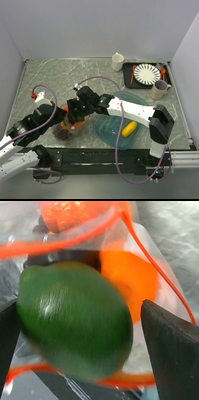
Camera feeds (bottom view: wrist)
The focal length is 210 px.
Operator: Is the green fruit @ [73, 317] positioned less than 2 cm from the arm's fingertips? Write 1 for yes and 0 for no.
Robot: 0
